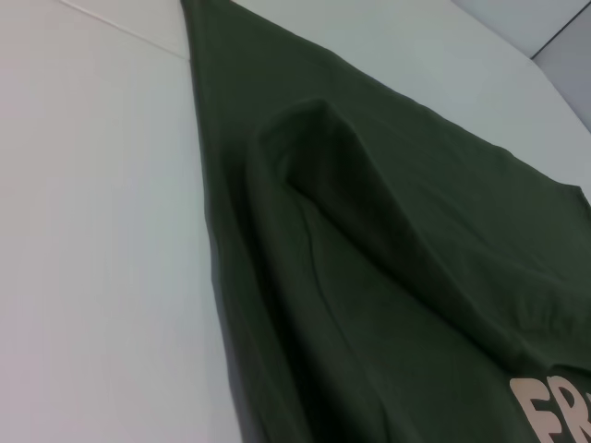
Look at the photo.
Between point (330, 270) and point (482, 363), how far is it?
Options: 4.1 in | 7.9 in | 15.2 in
4.1 in
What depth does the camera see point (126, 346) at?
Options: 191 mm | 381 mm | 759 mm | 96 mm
191 mm
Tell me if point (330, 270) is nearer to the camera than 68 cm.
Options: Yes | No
Yes
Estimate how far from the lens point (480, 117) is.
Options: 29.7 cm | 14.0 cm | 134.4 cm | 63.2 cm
63.2 cm
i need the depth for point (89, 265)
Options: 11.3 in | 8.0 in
8.0 in
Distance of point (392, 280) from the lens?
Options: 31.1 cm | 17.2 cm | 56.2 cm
31.1 cm
